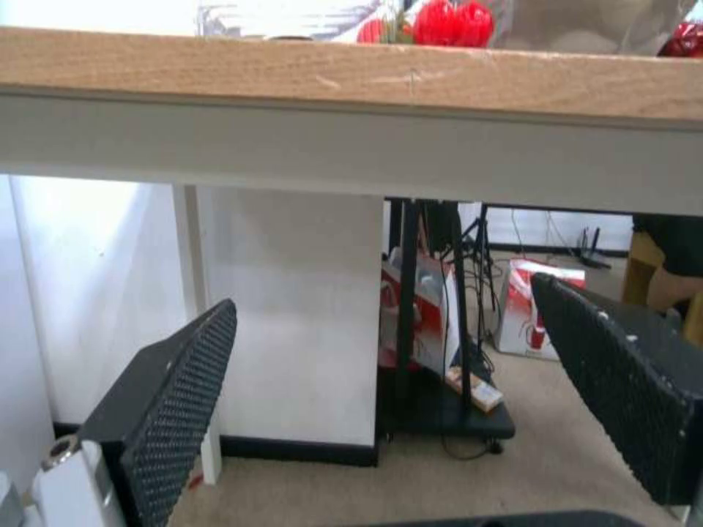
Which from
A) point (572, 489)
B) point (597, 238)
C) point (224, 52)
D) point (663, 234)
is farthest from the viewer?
point (597, 238)

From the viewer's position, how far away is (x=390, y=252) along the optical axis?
1.273 m

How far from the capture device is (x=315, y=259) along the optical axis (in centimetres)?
85.3

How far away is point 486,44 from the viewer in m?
0.226

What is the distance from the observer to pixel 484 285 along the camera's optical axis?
2.044 meters

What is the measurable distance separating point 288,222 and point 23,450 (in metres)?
0.793

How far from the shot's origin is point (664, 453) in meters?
0.068

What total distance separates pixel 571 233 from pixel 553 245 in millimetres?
148

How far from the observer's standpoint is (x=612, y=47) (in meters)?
0.222

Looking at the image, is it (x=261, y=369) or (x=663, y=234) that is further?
(x=663, y=234)

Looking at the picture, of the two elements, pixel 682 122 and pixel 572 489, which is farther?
pixel 572 489

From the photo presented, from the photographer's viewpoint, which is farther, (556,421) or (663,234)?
(663,234)

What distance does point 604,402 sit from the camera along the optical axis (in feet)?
0.278

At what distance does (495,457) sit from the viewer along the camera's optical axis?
103.0cm

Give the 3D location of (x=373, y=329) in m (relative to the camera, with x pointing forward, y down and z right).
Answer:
(0.893, 0.111, 0.053)

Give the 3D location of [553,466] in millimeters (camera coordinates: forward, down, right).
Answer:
(1017, 423, 576)

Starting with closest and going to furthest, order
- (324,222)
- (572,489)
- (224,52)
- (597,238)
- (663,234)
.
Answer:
(224,52) → (324,222) → (572,489) → (663,234) → (597,238)

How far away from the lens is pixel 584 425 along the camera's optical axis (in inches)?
45.98

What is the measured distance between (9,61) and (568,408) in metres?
1.474

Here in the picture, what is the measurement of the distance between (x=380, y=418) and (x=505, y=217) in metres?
2.190

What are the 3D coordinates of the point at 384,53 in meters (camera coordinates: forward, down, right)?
(0.165, -0.075, 0.015)

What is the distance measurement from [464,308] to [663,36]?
842 millimetres

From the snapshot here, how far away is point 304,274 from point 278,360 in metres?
0.192
